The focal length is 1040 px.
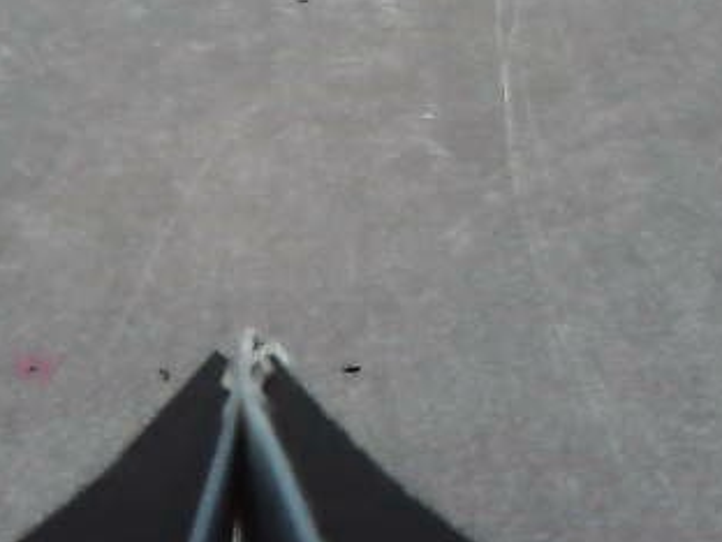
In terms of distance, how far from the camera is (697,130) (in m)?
0.411

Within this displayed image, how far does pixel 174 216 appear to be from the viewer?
0.345 metres

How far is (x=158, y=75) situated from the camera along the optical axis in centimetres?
41.8

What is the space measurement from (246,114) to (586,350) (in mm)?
162

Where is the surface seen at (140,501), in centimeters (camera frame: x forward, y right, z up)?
(9.0, -1.9, -2.0)

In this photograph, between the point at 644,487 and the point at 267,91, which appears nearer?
the point at 644,487

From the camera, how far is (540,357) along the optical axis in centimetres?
30.8

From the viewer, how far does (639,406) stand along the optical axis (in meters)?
0.297

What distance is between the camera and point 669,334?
0.320m

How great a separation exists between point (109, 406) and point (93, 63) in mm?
193

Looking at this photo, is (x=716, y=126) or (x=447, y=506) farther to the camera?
(x=716, y=126)

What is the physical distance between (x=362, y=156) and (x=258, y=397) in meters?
0.275

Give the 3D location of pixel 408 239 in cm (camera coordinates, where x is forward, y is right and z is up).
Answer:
(34.6, 1.5, 1.0)

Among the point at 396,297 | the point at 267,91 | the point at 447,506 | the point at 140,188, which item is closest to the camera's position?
the point at 447,506

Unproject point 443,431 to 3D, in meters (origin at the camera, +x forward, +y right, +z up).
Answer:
(0.283, 0.021, -0.042)

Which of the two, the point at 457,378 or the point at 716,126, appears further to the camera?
the point at 716,126

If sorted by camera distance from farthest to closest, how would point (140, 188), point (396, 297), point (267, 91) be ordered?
point (267, 91)
point (140, 188)
point (396, 297)

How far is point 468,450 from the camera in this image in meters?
0.279

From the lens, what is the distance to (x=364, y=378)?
295 mm

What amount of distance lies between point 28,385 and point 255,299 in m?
0.072

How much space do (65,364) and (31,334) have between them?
1.7 centimetres

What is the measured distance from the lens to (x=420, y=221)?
0.353 m

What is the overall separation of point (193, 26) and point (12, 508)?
0.263m
